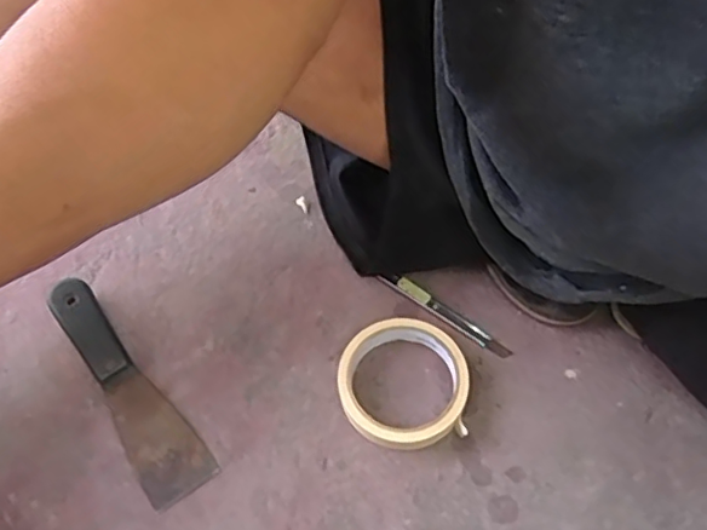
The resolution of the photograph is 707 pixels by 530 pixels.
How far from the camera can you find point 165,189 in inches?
11.28

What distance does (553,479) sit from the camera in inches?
18.23

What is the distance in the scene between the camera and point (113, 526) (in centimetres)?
45.9

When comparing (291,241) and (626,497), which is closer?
(626,497)

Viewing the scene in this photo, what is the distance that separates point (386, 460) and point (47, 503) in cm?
23.7

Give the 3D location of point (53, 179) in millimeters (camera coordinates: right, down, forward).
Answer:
(-112, -32, 253)

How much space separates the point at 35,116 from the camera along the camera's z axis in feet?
0.81

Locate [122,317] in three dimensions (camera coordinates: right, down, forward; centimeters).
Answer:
(-18.6, 4.3, 54.8)

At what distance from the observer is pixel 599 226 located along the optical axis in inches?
14.21

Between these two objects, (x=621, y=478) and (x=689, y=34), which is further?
(x=621, y=478)

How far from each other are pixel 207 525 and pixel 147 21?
337mm

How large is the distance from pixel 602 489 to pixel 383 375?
0.555 feet

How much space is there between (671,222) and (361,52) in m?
0.21

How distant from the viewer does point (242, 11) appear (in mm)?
276

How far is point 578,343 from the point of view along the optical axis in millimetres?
516

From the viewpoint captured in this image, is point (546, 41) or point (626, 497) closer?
point (546, 41)

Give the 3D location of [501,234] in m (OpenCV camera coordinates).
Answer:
(0.101, -0.021, 0.464)

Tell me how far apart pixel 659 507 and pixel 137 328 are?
403 mm

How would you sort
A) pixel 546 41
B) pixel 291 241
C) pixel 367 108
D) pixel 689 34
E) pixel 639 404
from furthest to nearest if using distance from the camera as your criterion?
pixel 291 241, pixel 639 404, pixel 367 108, pixel 546 41, pixel 689 34

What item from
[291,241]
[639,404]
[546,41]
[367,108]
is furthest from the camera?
[291,241]

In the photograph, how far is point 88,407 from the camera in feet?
1.66

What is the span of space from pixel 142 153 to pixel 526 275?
294 mm

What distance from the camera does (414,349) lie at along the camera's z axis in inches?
20.47
